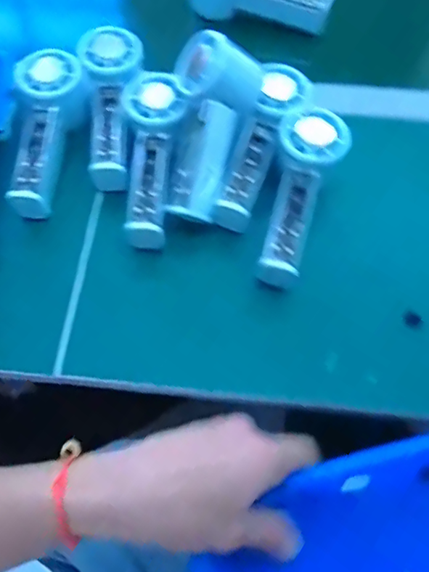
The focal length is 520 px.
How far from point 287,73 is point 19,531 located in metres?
0.41

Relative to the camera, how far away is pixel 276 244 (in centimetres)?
41.6

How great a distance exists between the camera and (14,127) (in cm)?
49.1

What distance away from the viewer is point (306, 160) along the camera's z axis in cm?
43.2

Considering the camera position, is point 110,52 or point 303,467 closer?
point 303,467

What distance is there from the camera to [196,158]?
44.1cm

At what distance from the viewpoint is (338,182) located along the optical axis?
48.2 cm

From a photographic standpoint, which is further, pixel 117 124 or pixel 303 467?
pixel 117 124

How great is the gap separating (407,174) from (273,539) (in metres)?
0.35

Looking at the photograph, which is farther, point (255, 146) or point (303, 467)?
point (255, 146)

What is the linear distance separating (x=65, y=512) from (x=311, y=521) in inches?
5.37

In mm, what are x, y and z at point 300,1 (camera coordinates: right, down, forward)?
(94, -312, 555)

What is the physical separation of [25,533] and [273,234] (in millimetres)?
270

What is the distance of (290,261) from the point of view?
0.41 m

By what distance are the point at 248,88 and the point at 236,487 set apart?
1.086ft

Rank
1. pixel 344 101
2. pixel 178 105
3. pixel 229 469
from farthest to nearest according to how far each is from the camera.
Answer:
pixel 344 101 > pixel 178 105 > pixel 229 469

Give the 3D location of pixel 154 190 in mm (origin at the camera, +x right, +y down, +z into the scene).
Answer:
(-51, -82, 434)

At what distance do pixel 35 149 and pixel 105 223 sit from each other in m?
0.09

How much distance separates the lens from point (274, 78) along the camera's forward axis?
0.45 metres

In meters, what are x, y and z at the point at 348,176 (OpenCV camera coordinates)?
(0.125, -0.103, 0.484)

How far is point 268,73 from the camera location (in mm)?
453

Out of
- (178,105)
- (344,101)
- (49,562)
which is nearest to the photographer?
(49,562)

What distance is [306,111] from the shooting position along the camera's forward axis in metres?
0.45
